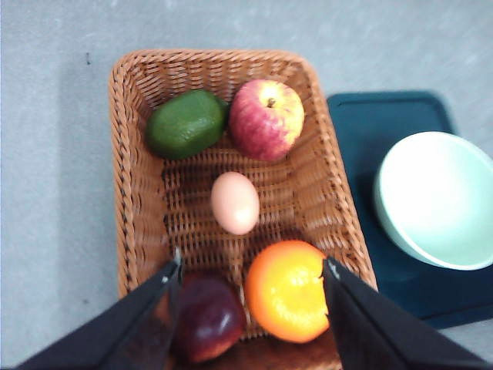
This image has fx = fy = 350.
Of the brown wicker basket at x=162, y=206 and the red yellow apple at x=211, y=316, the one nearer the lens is the red yellow apple.
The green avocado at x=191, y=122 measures 52 millimeters across.
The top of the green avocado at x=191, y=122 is 68 millimeters above the table.
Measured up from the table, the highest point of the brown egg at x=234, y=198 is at 50 millimeters.
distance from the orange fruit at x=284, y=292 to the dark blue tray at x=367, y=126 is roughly 243 millimeters
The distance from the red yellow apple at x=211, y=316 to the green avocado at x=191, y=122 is 162 millimeters.
